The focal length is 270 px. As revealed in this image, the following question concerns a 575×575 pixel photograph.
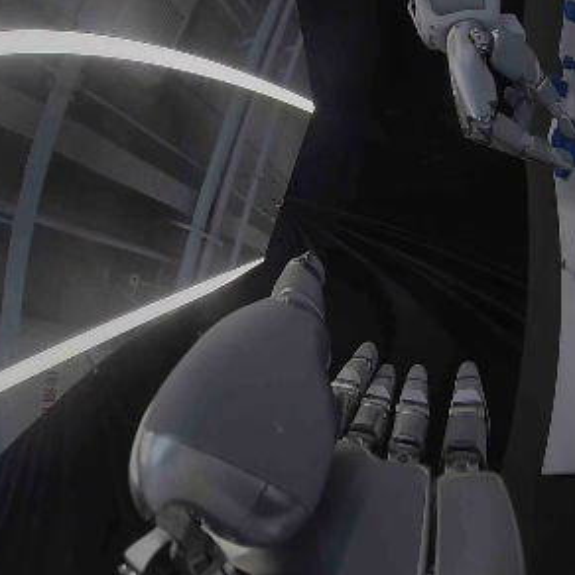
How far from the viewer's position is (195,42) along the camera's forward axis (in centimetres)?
201.1

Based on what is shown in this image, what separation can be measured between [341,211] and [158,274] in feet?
5.86

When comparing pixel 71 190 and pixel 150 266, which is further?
pixel 150 266

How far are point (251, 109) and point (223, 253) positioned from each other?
1.20m

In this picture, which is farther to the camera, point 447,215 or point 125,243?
point 125,243

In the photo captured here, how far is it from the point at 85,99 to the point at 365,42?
1.89 meters

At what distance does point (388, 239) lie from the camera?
1110 mm

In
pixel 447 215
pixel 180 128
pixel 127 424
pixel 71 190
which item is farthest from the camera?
pixel 180 128

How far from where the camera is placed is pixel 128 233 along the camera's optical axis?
6.629 ft

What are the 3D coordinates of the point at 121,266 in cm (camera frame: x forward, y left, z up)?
(204.4, 141.2, 13.4)

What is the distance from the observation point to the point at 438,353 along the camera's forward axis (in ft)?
2.75

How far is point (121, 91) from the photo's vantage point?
5.429 ft

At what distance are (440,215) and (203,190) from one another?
2.06 meters

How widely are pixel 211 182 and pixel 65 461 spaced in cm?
224.4

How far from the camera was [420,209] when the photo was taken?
3.518 ft

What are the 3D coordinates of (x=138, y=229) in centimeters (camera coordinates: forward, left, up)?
(207.7, 126.3, 39.0)

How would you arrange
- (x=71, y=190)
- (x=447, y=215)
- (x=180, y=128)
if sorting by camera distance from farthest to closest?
(x=180, y=128) > (x=71, y=190) > (x=447, y=215)

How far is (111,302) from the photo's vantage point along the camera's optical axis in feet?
6.81

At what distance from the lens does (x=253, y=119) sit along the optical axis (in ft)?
8.29

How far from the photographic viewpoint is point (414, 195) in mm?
1105

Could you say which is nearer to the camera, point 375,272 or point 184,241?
point 375,272

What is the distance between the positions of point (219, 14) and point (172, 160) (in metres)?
1.30

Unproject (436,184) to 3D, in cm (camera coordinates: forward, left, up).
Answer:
(105.8, -65.8, 36.4)
